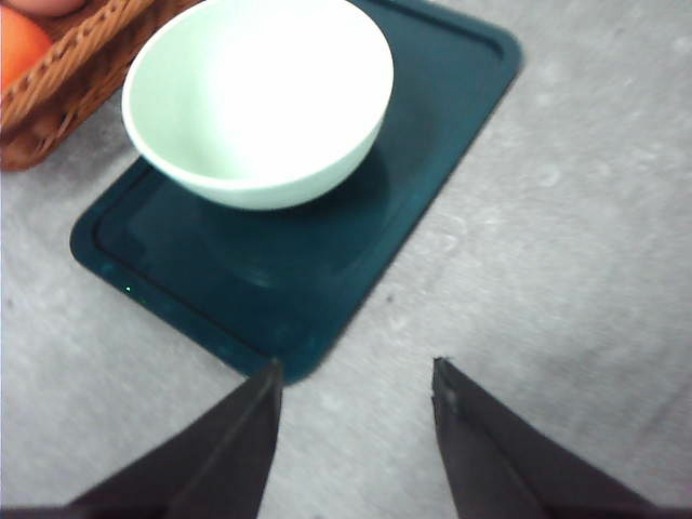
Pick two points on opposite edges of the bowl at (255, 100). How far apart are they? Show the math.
Physical size ~ 12.7 cm
Edge pixels: (122, 104), (387, 104)
Apparent size = 387 - 122 = 265 px
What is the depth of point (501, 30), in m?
0.321
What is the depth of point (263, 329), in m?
0.248
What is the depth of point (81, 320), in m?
0.260
